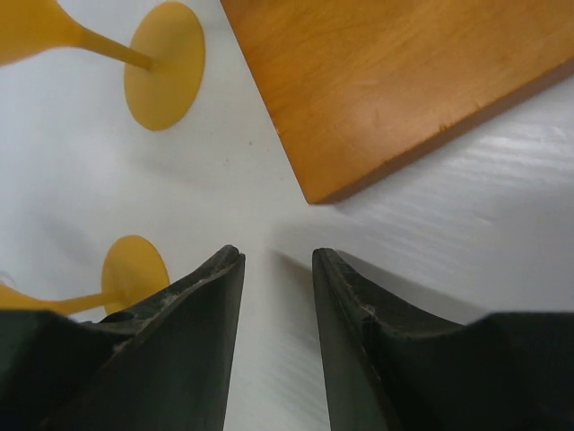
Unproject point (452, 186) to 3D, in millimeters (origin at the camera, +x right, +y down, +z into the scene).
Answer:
(60, -10, 126)

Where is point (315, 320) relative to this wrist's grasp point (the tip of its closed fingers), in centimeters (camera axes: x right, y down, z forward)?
(1.6, 2.9, 0.9)

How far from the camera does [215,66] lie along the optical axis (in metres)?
0.191

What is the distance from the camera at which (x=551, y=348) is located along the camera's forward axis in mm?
31

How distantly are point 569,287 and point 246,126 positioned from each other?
0.479 ft

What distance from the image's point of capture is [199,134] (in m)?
0.199

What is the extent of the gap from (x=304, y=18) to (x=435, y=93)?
62mm

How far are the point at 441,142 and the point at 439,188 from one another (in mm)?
17

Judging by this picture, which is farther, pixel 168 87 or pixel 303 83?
pixel 168 87

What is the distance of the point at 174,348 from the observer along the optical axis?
2.36 inches

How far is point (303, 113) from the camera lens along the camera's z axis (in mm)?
139

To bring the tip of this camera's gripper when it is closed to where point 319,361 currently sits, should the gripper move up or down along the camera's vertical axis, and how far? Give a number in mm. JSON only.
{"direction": "down", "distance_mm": 48}

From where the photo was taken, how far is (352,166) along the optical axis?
0.420 ft

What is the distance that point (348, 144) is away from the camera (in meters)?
0.129

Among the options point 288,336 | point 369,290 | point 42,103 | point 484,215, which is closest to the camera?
point 369,290

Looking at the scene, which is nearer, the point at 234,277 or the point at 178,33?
the point at 234,277

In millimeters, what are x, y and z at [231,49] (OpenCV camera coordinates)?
(-28, -86, 184)

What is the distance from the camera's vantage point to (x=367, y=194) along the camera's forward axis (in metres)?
0.144

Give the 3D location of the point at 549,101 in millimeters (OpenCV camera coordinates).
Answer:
(84, -35, 110)

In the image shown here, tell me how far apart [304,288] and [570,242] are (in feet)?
0.325

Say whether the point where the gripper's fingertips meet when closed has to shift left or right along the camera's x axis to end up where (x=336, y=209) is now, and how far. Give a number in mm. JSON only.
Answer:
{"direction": "right", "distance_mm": 25}

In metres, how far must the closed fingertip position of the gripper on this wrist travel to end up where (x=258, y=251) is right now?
0.028

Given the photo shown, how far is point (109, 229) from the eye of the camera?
0.251m

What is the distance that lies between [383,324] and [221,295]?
0.163 feet

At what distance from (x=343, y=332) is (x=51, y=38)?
16.7cm

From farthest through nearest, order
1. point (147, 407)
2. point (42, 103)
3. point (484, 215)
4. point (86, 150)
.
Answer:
point (42, 103), point (86, 150), point (484, 215), point (147, 407)

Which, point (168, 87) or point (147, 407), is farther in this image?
point (168, 87)
